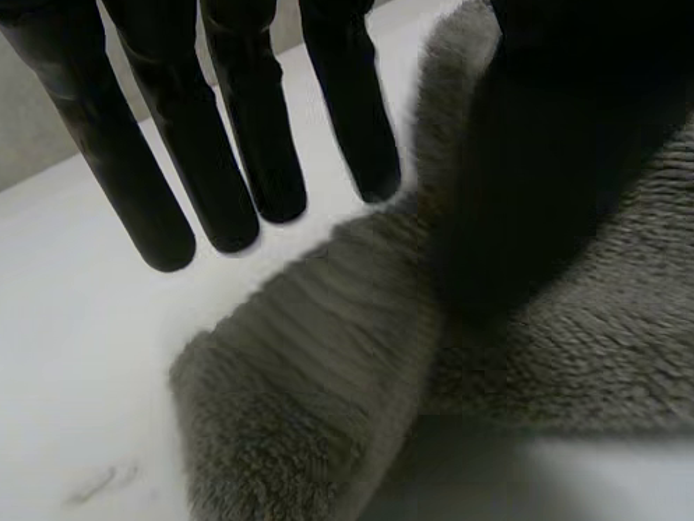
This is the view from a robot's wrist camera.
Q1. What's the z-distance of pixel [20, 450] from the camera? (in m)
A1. 0.219

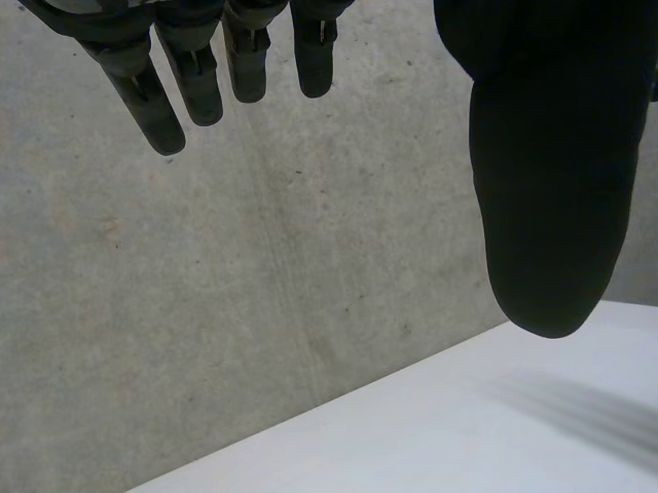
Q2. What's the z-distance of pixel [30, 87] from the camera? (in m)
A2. 0.587

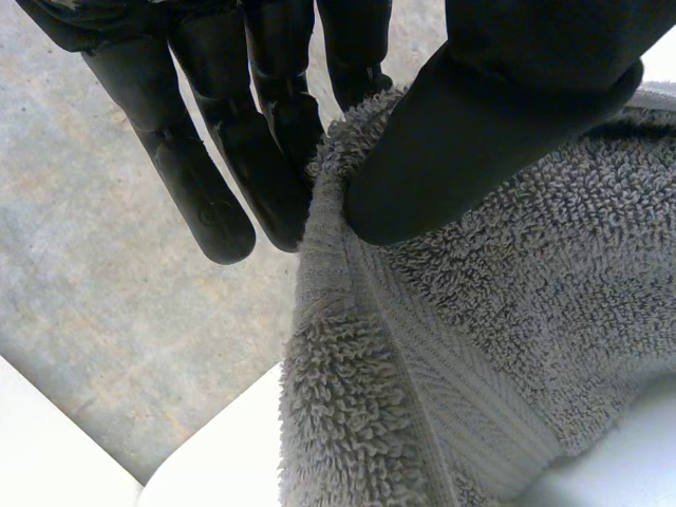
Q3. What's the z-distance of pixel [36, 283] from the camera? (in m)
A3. 0.551

